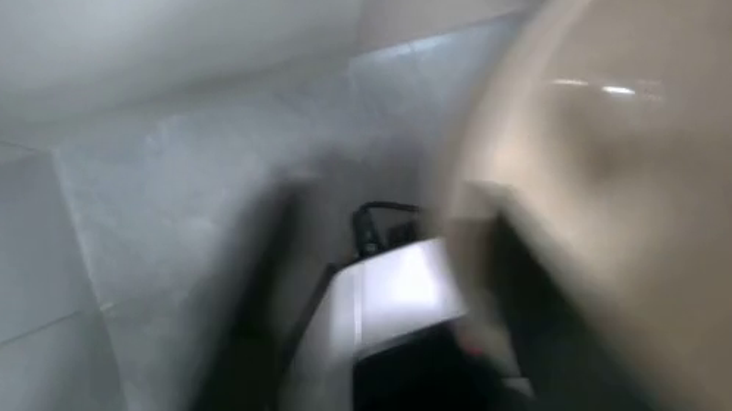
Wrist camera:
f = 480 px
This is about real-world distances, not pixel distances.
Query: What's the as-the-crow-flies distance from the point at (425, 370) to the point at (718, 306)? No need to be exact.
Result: approximately 39 centimeters
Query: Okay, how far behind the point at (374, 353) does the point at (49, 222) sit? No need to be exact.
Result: approximately 11 centimeters
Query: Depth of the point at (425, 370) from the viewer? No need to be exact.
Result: approximately 50 centimeters
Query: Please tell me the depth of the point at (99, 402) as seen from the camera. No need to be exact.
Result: approximately 61 centimeters
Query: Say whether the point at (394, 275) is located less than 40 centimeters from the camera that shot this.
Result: no
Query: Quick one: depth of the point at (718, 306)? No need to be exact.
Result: approximately 15 centimeters
